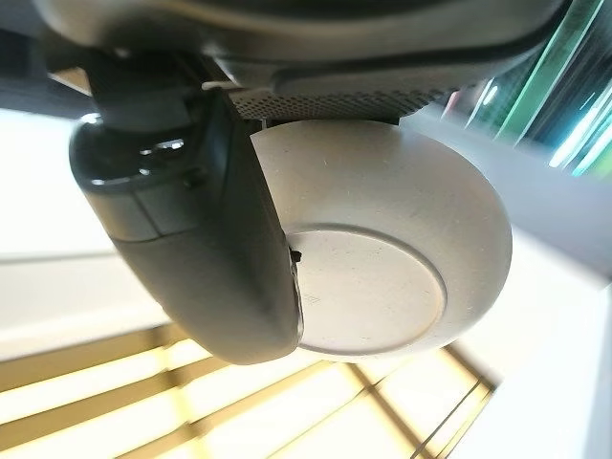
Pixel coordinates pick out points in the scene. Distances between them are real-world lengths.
point [325, 225] ↔ point [403, 255] distance	0.031 m
point [478, 175] compared to point [320, 55], nearer	point [320, 55]
lens-to-point [390, 222] distance	0.104 m
measured depth of point [403, 255]	0.108 m
point [370, 119] observed depth	0.103 m
point [325, 225] distance from lens	0.106 m
camera-to-point [288, 155] distance	0.108 m
